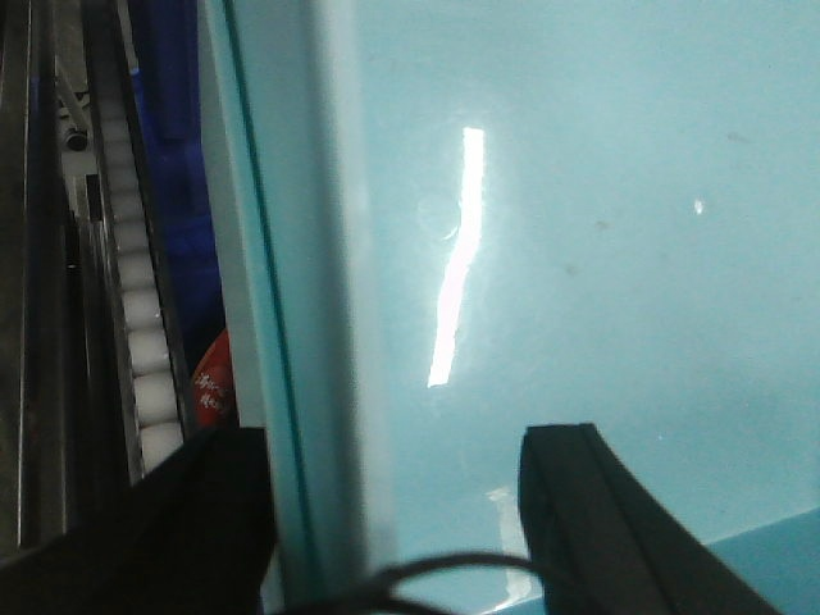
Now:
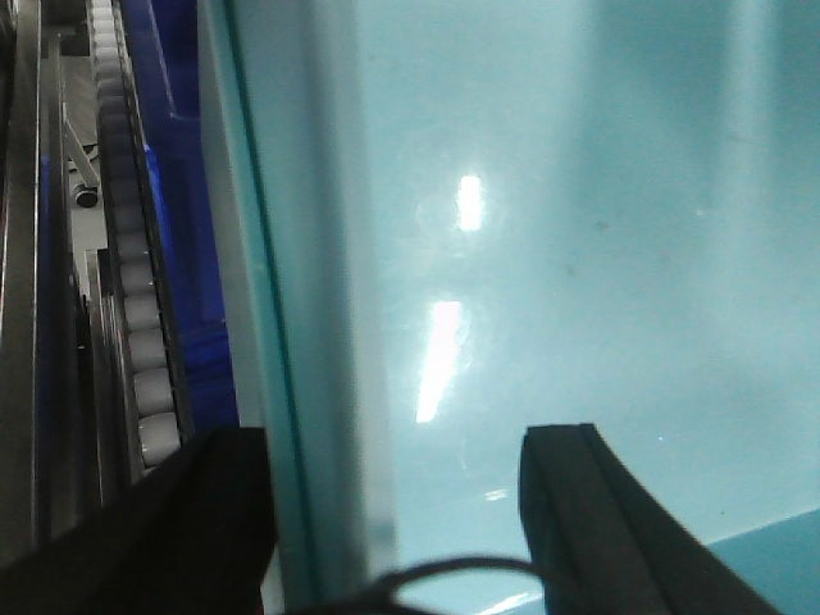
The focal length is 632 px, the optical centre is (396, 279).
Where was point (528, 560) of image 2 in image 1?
[527, 558]
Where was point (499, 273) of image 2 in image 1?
[500, 272]
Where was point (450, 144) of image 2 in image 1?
[452, 142]
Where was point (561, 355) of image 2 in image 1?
[563, 354]
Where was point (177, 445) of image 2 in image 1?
[176, 443]
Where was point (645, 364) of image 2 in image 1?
[646, 363]
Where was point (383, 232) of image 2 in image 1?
[385, 231]
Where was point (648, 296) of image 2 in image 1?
[650, 295]
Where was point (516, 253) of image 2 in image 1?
[518, 252]
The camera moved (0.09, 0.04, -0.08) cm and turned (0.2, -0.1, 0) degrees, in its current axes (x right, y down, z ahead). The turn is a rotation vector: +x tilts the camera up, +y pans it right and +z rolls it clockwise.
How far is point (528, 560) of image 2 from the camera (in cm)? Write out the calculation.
Match in image 1: (527, 558)
Lens distortion: small
Without the rotation = (527, 558) rotated by (-0.2, 0.1, 0) degrees = (528, 561)
Shift in y = 561 - 560 = 1 px, too small to triangulate
Depth: about 23.7 cm
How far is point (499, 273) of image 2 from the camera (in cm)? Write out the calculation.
Match in image 1: (500, 272)
Lens distortion: small
Without the rotation = (500, 272) rotated by (-0.2, 0.1, 0) degrees = (501, 274)
Shift in x = 501 - 499 = 2 px, too small to triangulate
Depth: about 20.0 cm
